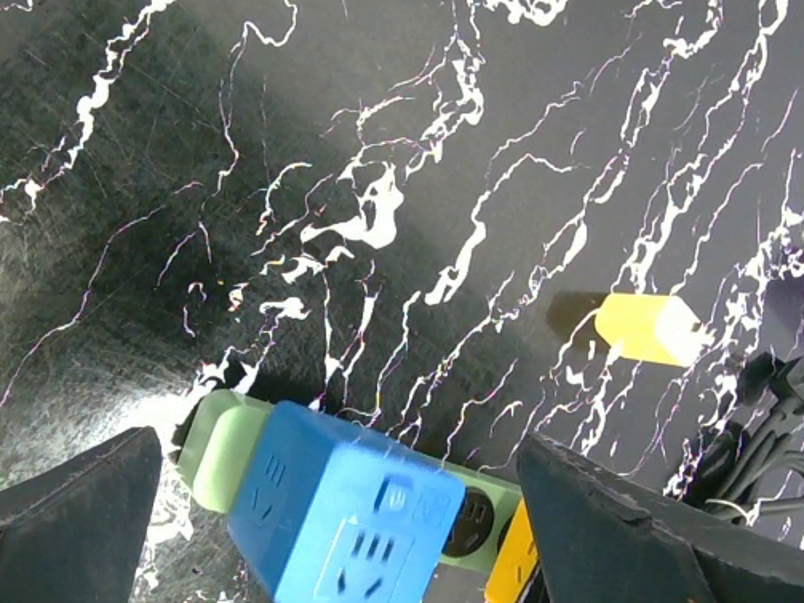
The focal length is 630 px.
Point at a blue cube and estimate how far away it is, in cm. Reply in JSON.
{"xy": [342, 515], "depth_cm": 20.7}
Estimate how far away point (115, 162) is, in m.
0.243
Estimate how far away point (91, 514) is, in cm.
11.0
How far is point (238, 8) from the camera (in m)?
0.255
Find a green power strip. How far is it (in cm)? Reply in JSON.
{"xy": [229, 419], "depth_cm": 24.6}
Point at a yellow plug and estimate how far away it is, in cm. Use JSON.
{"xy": [517, 555], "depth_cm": 29.3}
